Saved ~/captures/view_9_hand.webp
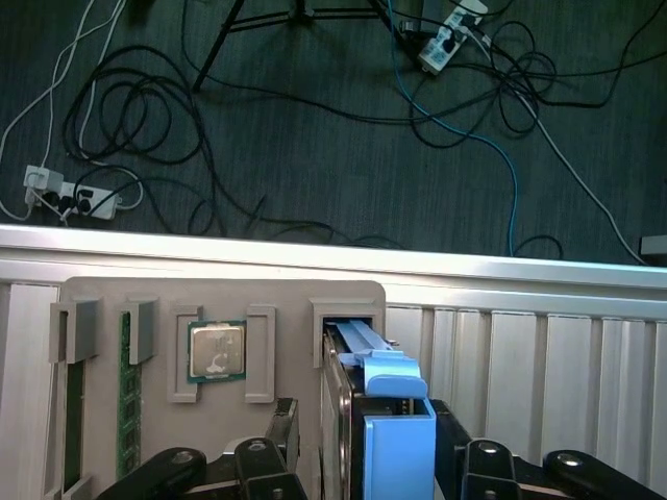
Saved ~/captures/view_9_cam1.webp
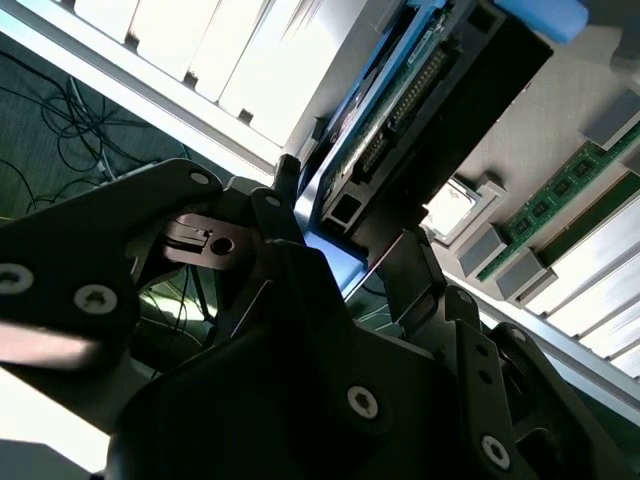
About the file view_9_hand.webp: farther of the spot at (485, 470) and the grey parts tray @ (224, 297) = The grey parts tray @ (224, 297).
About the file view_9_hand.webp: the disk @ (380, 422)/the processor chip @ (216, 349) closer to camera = The disk.
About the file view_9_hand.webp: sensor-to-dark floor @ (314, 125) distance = 113.0 cm.
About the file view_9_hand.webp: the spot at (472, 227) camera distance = 114.5 cm.
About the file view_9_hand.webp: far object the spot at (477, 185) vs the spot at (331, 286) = The spot at (477, 185).
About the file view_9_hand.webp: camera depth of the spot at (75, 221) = 108.2 cm.
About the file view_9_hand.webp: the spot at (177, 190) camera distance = 110.7 cm.
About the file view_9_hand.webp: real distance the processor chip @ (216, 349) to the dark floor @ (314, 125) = 96.9 cm.
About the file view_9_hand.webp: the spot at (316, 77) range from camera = 113.3 cm.
